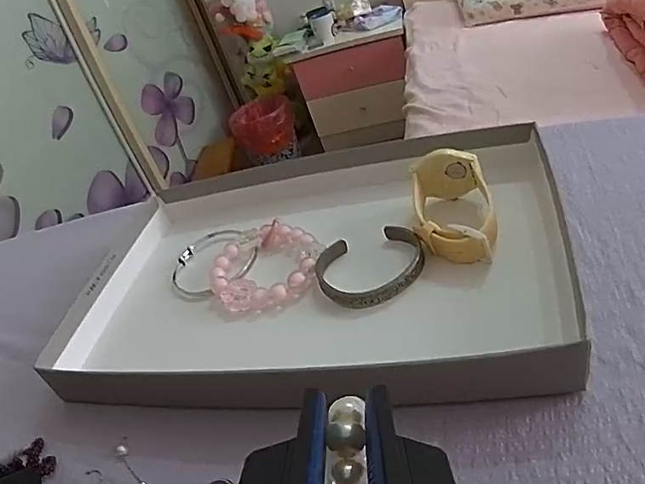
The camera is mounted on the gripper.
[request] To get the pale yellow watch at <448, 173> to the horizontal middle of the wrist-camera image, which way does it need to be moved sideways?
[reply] Left.
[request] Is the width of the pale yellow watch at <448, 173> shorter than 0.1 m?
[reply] Yes.
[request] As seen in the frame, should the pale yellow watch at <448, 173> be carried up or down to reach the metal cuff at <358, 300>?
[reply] Down.
